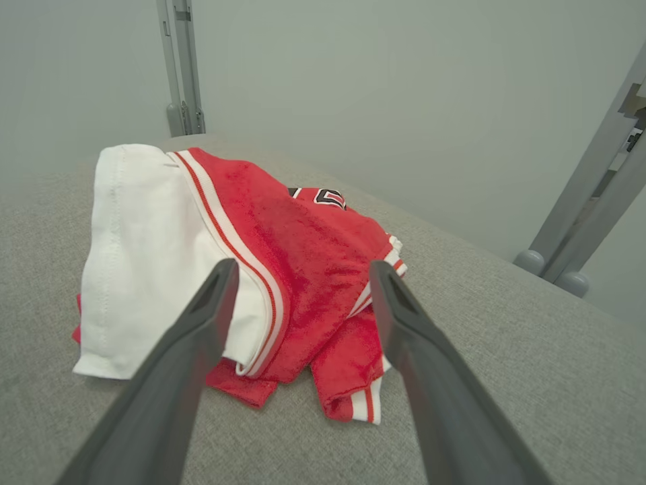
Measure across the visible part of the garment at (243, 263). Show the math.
True span ≈ 13.7 cm
Edge pixels: (221, 389), (260, 168)
Span in pixels = sqrt((260 - 221)^2 + (389 - 168)^2) = 224 px
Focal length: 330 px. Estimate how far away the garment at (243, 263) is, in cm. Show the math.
Distance = focal length * true span / span in pixels = 330 * 13.7 / 224 = 20.2 cm
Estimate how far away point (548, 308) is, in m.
0.261
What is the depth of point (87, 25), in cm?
79.5
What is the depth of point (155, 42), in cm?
92.2
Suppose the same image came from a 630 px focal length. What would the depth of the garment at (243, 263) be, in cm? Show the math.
Distance = focal length * true span / span in pixels = 630 * 13.7 / 224 = 38.5 cm
